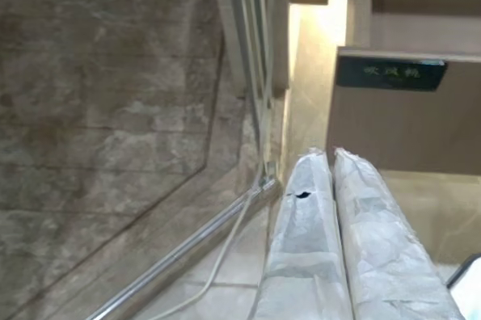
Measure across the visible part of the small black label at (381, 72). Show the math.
Physical size: about 8.8 cm
Endpoints: (336, 70), (443, 76)
Size in the image = sqrt((443 - 336)^2 + (76 - 70)^2) = 107 px
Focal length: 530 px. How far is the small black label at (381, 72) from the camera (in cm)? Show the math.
Distance from the camera = focal length * physical size / size in the image = 530 * 8.8 / 107 = 43.6 cm
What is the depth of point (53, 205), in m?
0.753
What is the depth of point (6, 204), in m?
0.750
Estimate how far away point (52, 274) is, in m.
0.716
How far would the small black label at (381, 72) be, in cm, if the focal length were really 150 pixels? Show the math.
Distance from the camera = focal length * physical size / size in the image = 150 * 8.8 / 107 = 12.3 cm
